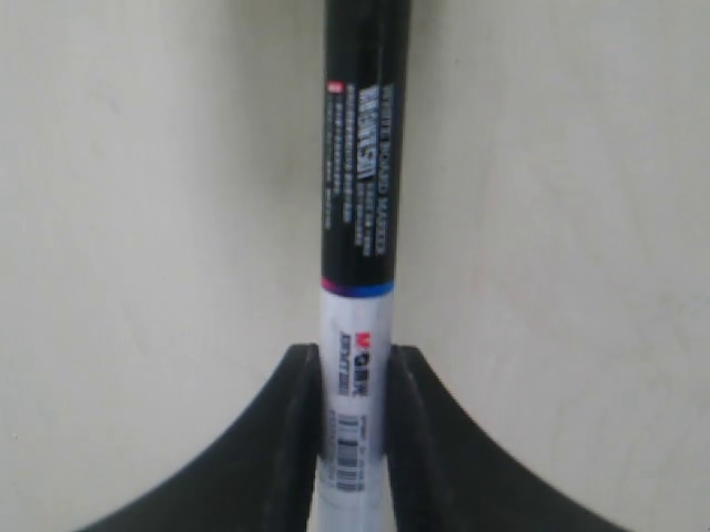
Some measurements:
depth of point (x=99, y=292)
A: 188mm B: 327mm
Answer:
A
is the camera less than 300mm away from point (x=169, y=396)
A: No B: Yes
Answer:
B
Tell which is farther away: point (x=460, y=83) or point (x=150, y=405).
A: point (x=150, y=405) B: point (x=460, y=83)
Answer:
A
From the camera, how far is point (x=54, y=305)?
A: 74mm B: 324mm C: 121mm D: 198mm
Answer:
D
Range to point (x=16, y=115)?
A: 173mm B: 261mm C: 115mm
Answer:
A
